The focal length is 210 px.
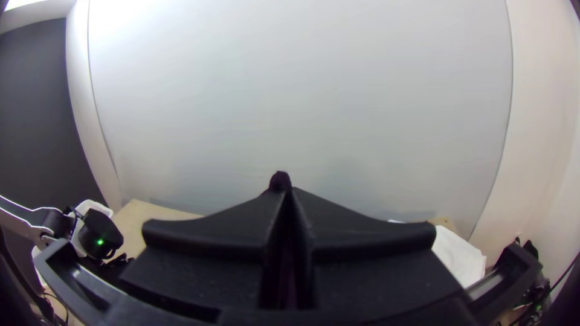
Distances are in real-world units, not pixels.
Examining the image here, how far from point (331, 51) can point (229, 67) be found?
0.29 metres

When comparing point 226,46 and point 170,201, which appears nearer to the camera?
point 226,46

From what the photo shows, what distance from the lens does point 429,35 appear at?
40.5 centimetres

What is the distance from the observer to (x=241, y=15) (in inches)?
19.38

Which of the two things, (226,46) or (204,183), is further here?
(204,183)

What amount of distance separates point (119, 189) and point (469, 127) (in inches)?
69.40

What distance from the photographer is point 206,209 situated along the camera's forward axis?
2.556 ft

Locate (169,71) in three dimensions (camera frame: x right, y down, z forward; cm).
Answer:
(-41.8, -23.1, 60.2)

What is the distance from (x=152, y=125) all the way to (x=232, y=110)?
39.7 centimetres

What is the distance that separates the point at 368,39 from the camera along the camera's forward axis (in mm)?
454

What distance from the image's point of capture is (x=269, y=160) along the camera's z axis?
63.7cm

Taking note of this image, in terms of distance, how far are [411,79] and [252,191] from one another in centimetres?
60.6

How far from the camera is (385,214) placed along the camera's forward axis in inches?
24.47

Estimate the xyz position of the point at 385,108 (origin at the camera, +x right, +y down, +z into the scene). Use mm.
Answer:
(253, -79, 509)

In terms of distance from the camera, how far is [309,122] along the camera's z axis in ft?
1.86

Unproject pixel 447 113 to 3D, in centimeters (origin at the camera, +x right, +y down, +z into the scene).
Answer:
(45.0, -7.1, 46.9)

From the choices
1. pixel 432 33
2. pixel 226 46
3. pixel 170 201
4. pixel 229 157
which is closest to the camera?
pixel 432 33

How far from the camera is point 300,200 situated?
75 millimetres

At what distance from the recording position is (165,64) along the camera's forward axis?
597 mm

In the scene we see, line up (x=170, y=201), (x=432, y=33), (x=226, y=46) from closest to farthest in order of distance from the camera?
(x=432, y=33) → (x=226, y=46) → (x=170, y=201)

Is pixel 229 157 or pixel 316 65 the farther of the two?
pixel 229 157

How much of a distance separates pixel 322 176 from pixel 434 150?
0.36 meters

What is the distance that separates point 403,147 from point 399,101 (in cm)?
13.5
